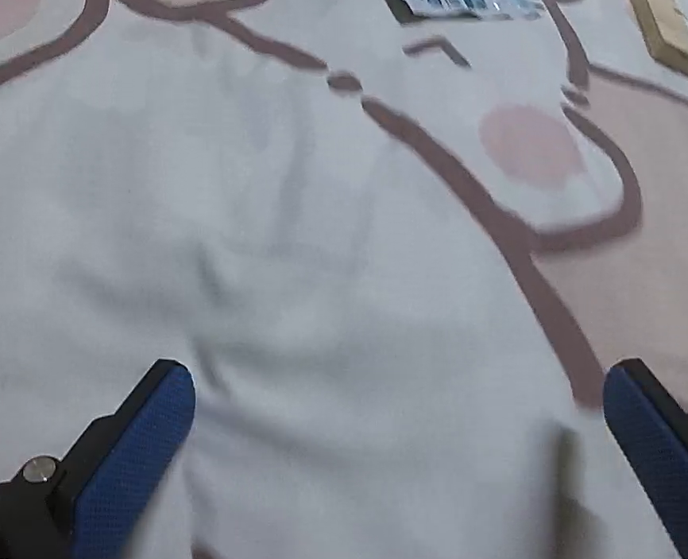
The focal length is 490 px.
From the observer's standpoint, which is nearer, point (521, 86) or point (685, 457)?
point (685, 457)

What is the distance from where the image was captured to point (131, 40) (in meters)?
0.16

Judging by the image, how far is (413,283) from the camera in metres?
0.13

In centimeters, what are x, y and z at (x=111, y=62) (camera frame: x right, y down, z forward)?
(-8.7, -7.5, 15.0)

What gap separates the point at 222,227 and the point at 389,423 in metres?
0.07

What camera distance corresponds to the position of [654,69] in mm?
223

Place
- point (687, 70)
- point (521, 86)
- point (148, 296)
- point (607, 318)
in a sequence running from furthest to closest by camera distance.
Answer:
point (687, 70), point (521, 86), point (607, 318), point (148, 296)

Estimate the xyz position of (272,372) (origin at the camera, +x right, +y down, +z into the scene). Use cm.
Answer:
(-1.7, 2.2, 11.4)

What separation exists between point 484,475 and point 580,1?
0.932 feet

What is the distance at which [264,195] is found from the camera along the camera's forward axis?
0.454 ft

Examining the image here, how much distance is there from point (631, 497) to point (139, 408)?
12.5 cm

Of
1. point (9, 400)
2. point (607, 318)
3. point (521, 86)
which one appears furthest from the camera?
point (521, 86)

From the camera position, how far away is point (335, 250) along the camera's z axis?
13.4cm

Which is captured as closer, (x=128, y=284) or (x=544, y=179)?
(x=128, y=284)

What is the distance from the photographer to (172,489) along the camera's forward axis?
9.5 centimetres

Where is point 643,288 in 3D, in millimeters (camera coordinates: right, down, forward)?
(101, 5, 144)

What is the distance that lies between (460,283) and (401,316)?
0.02m

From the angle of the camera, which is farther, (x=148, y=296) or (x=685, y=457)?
(x=148, y=296)

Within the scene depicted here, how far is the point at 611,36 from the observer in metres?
0.23

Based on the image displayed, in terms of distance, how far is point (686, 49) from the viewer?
22.5cm

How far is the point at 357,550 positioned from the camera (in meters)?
0.10

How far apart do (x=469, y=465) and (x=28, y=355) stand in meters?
0.11

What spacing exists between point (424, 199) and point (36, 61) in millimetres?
150
